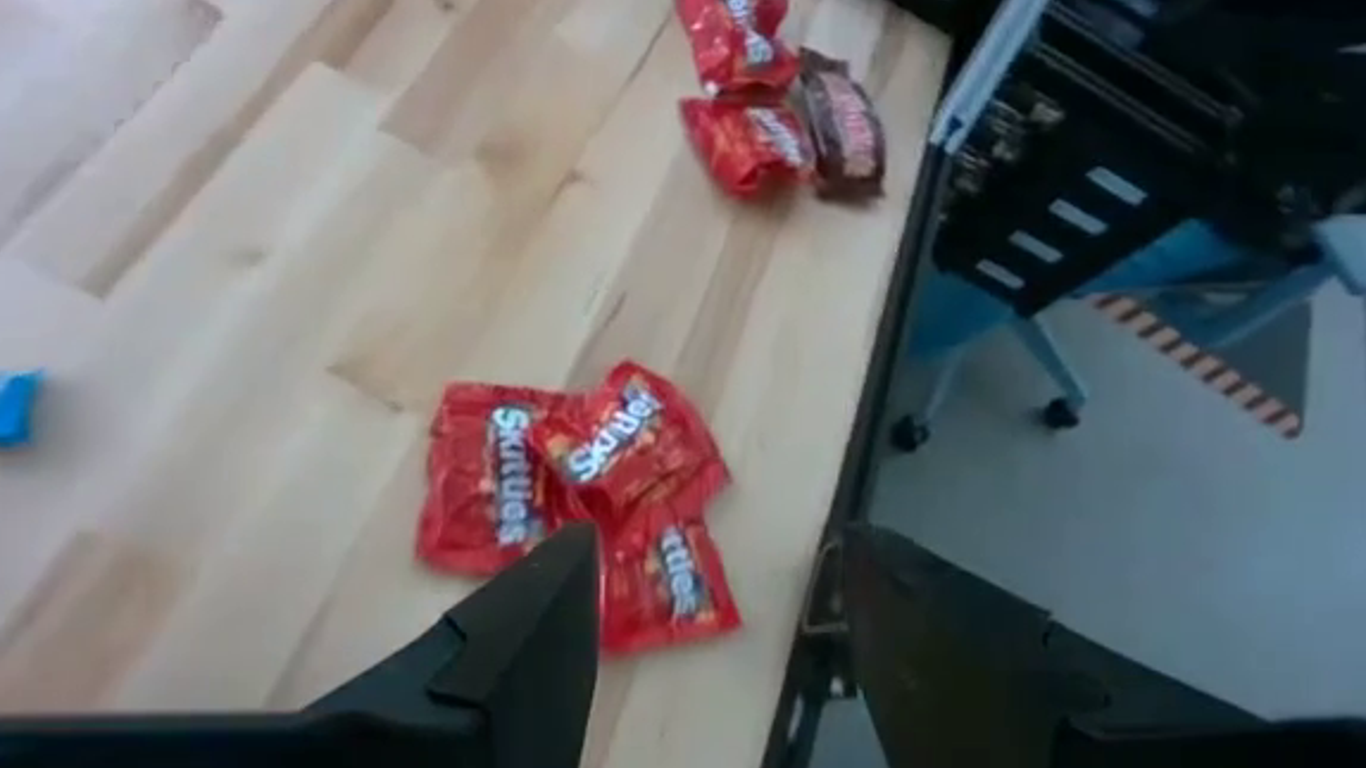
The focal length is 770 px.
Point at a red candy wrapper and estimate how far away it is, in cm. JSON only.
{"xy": [750, 139], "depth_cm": 41.9}
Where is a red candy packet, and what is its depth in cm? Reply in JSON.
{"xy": [496, 507], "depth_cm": 31.4}
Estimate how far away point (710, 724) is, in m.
0.318
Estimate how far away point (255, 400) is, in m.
0.307
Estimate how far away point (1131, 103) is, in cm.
55.2
